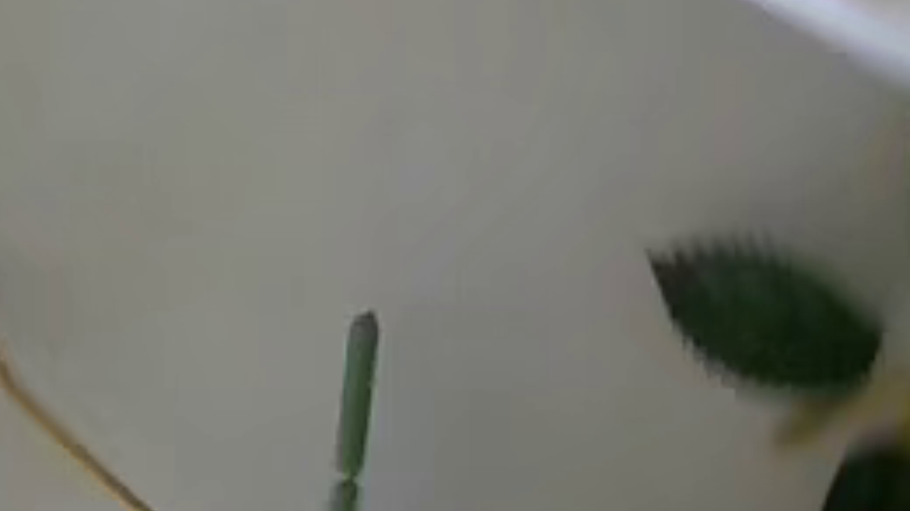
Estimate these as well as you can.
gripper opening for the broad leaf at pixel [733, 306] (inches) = 1.0
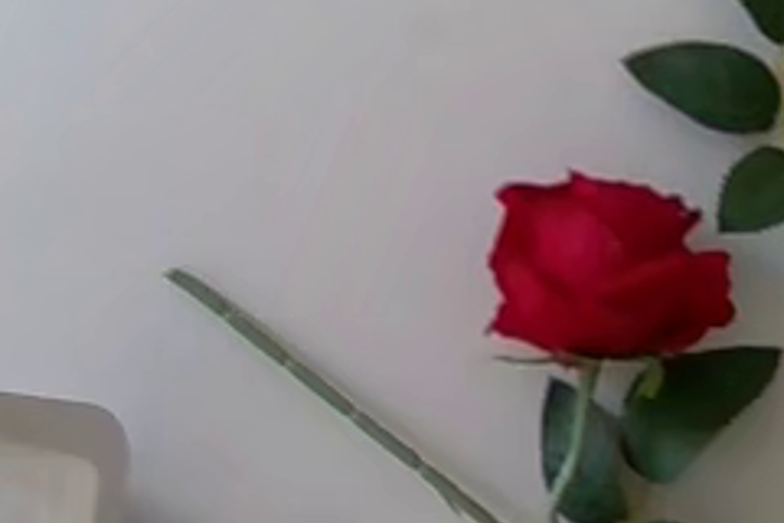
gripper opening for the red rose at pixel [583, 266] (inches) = 3.0
